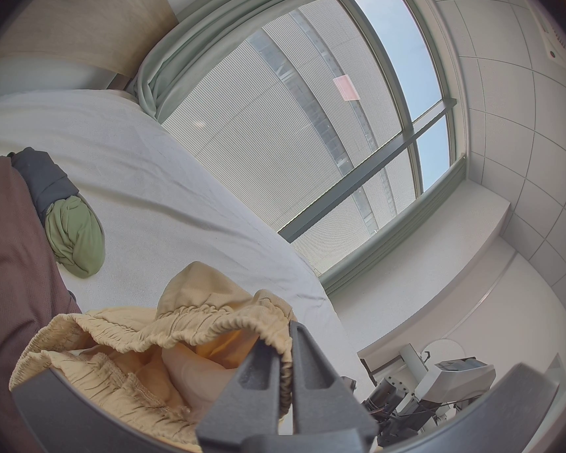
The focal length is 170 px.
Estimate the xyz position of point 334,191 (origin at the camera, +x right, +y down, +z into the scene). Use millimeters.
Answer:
(455, -312, 1461)

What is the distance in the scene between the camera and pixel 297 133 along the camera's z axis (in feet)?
3.788

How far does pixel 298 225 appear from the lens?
1494mm

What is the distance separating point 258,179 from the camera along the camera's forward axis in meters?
1.260

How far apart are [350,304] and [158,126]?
2.339 meters

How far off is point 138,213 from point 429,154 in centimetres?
242.9

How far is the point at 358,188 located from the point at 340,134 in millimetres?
497

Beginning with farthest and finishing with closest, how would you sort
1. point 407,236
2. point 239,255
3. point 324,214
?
point 407,236
point 324,214
point 239,255

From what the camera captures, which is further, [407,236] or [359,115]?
[407,236]

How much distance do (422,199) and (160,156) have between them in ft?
7.738

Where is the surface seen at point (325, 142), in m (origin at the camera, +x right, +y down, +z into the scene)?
(0.338, -0.668, 1.251)

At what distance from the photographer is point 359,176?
54.89 inches

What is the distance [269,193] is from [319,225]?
536 millimetres

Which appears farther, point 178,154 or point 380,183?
point 380,183

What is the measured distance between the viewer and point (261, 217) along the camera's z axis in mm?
1442

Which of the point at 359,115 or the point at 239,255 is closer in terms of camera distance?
the point at 239,255

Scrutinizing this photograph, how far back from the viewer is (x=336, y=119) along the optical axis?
1.170 m

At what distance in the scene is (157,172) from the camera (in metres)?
0.484

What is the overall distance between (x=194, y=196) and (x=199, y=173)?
0.923 feet

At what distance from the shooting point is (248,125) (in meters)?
1.032

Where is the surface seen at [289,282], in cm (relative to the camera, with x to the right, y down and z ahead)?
(3.2, 28.4, 83.1)

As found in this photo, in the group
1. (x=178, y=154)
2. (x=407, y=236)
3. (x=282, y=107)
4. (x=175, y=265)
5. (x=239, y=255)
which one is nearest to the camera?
(x=175, y=265)

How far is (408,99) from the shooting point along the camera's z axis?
1.168 meters
